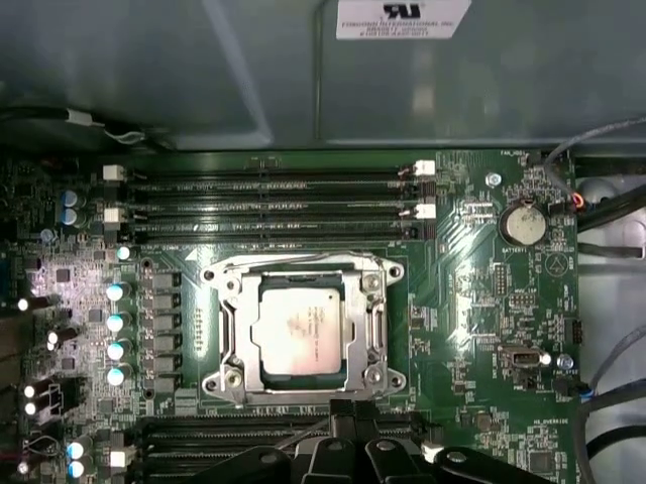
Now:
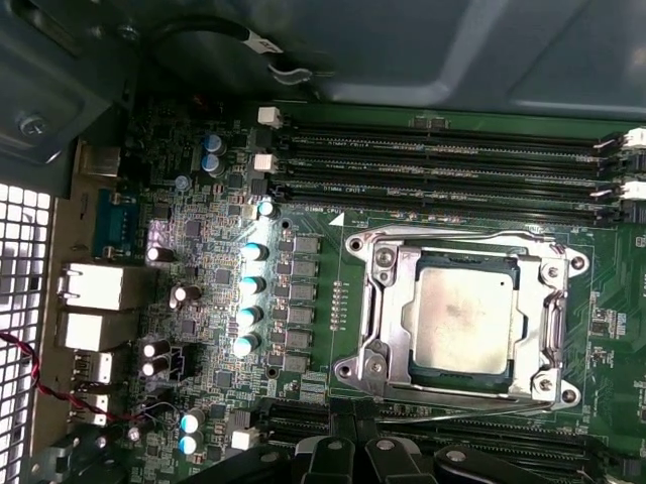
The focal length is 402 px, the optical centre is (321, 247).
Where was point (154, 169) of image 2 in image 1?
[20, 224]
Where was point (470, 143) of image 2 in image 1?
[299, 178]
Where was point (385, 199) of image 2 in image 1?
[230, 233]
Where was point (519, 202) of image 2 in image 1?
[344, 225]
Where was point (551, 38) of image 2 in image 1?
[316, 106]
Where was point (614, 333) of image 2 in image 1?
[428, 326]
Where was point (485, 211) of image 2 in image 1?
[315, 235]
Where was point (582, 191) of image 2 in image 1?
[392, 211]
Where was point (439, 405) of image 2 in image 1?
[294, 404]
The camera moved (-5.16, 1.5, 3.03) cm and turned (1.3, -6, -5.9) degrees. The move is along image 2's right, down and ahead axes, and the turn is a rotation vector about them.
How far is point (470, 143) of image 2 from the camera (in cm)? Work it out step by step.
In image 1: (299, 178)
Lens distortion: small
Corrected for the turn = (299, 178) rotated by (-1.3, 6, 5.9) degrees = (348, 188)
Parallax in x = 348 − 470 = -122 px
Pixels from centre = 348 − 321 = 27 px
Depth = (focal length × move right − pixels from centre × move ahead) / parallax = (402 × (-5.16) − 27 × 3.03) / (-122) = (-2074.32 − 81.81) / (-122) = -2156.13 / (-122) = 17.7 cm
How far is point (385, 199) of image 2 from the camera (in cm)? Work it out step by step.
In image 1: (230, 233)
Lens distortion: small
Corrected for the turn = (230, 233) rotated by (-1.3, 6, 5.9) degrees = (275, 235)
Parallax in x = 275 − 385 = -110 px
Pixels from centre = 275 − 321 = -46 px
Depth = (focal length × move right − pixels from centre × move ahead) / parallax = (402 × (-5.16) − (-46) × 3.03) / (-110) = (-2074.32 − (-139.38)) / (-110) = -1934.94 / (-110) = 17.6 cm
